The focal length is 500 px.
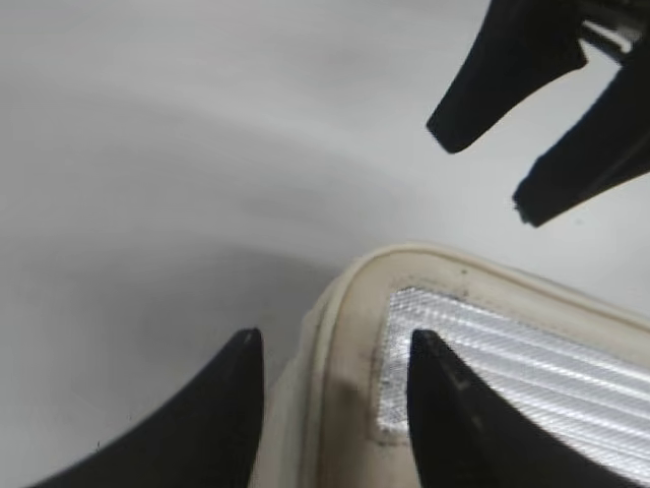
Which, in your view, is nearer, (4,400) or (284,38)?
(4,400)

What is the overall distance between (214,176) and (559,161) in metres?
0.219

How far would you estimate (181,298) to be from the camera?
0.278 metres

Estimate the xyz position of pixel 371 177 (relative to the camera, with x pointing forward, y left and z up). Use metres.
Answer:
(0.332, -0.031, 0.033)

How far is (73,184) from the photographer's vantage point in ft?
0.976

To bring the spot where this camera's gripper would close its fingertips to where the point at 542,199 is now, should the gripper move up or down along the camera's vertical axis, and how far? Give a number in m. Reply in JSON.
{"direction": "up", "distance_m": 0.044}

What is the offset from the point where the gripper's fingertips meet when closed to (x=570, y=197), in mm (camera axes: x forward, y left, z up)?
(25, -68, 44)

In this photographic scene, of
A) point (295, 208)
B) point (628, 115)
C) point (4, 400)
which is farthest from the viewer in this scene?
point (295, 208)

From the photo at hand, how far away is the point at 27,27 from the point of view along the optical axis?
1.126ft

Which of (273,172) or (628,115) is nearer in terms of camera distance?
(628,115)

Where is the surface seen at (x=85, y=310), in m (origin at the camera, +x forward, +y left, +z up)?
(0.267, 0.127, -0.044)

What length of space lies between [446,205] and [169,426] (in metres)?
0.279

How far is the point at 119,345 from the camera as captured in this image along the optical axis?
0.858 ft

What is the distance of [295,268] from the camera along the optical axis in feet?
0.969

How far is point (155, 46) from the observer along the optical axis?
353mm

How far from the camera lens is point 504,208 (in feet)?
1.104

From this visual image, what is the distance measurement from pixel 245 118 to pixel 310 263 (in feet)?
0.370

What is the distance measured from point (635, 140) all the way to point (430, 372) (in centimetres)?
8.2

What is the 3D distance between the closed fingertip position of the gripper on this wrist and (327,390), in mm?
13

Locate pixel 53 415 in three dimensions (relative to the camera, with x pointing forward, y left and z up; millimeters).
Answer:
(243, 131, -90)

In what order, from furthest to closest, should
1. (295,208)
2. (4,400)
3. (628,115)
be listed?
(295,208) → (4,400) → (628,115)

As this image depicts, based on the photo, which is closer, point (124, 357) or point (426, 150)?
point (124, 357)

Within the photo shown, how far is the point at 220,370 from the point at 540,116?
35.4 cm

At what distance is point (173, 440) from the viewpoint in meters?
0.072

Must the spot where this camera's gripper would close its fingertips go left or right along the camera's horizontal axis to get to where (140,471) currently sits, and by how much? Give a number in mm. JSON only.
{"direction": "left", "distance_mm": 26}

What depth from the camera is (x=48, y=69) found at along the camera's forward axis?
1.085ft

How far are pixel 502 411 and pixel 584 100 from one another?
1.236 ft
